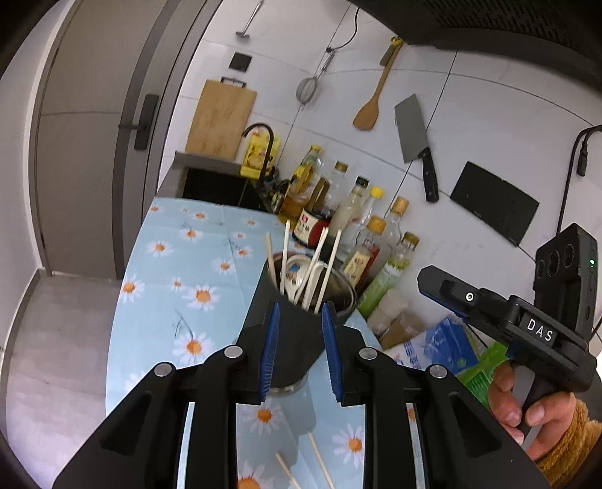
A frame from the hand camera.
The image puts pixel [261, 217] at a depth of seventy-three centimetres.
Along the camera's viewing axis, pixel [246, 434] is twenty-one centimetres out.
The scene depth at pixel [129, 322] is twenty-six centimetres.
